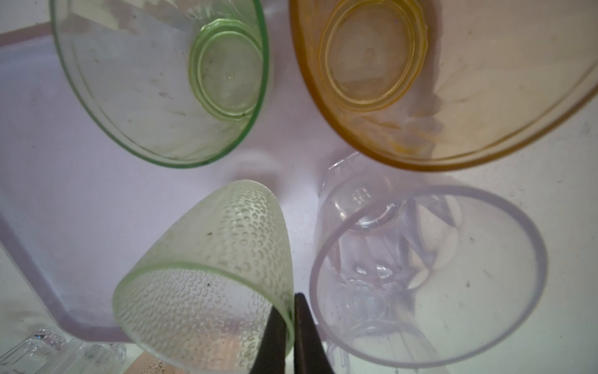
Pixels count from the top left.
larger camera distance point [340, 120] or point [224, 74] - Point [224, 74]
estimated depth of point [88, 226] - 7.8 inches
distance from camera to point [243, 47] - 5.3 inches
